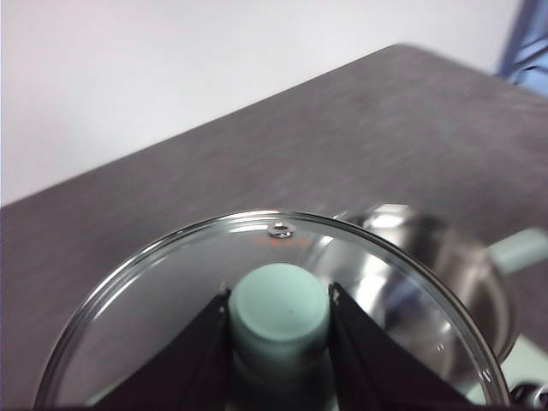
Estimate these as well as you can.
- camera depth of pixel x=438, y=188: 23 inches
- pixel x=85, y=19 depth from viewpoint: 19 inches
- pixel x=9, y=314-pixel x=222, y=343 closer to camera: pixel x=222, y=343
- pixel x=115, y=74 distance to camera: 21 inches
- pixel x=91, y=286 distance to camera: 18 inches
